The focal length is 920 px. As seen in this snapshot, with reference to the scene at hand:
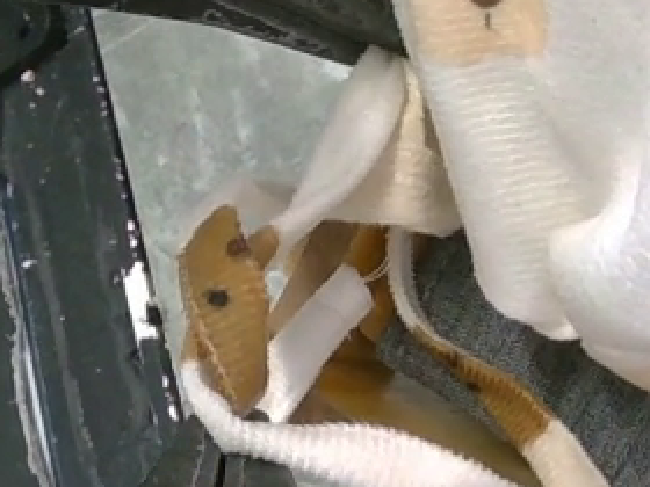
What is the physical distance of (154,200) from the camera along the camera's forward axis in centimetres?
33.9

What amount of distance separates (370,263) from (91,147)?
7.96 inches

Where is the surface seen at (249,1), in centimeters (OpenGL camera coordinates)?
(-1.2, 3.9, -15.0)

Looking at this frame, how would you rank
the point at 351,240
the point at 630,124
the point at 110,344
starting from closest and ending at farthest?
the point at 630,124 < the point at 351,240 < the point at 110,344

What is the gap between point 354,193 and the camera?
15.7 centimetres

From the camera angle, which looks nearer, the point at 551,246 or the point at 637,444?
the point at 551,246

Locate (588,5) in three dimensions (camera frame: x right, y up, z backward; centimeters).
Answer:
(2.8, 2.5, -10.2)

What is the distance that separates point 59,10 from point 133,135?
0.233ft

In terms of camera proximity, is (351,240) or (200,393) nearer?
(200,393)

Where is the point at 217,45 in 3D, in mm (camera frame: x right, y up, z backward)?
(-40, 71, -335)

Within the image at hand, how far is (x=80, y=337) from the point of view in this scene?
0.346 meters

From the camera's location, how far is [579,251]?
0.377 feet

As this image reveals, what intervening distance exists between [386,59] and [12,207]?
10.02 inches

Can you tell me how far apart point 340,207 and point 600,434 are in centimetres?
6.3

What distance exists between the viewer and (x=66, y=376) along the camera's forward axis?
34.6 centimetres

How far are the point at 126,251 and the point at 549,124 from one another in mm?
245

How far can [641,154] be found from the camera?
9.9 cm

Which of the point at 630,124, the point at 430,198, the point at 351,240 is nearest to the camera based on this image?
the point at 630,124

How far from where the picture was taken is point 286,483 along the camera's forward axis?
0.353 ft

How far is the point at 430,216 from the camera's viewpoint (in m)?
0.162

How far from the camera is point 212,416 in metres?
0.119

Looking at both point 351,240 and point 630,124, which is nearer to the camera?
point 630,124

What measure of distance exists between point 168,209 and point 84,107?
6.4 centimetres
